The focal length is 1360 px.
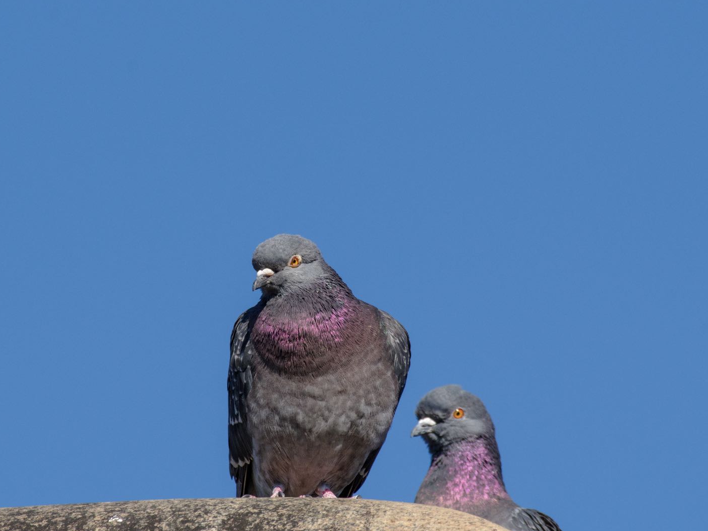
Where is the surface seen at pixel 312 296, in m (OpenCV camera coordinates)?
(-0.35, 0.26, 11.25)

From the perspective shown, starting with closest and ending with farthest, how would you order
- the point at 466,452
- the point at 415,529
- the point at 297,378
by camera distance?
the point at 415,529, the point at 297,378, the point at 466,452

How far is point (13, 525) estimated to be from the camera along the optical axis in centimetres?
605

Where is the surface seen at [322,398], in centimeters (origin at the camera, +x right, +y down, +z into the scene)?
(-26, 110, 1124)

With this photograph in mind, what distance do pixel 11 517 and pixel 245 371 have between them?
5605mm

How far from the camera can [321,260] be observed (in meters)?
11.6

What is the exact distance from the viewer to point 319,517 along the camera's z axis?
5931 millimetres

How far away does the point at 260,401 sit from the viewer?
452 inches

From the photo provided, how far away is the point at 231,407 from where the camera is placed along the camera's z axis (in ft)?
40.1

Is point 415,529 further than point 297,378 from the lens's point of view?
No

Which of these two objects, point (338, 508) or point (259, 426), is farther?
point (259, 426)

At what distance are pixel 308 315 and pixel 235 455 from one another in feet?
6.52

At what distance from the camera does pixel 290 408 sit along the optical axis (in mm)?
11310

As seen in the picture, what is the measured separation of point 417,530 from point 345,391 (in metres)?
5.49

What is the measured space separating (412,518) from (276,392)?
5.54 metres

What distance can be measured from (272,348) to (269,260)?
0.74 meters

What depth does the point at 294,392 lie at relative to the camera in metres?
11.3

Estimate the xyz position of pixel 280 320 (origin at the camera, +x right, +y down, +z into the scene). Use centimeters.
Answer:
(-60, 46, 1121)

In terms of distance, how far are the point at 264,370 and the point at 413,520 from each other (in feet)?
18.6

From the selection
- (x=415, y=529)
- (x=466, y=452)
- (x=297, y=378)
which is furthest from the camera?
(x=466, y=452)

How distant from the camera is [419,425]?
542 inches

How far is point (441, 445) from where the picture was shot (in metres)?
13.7

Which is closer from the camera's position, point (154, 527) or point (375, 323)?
point (154, 527)
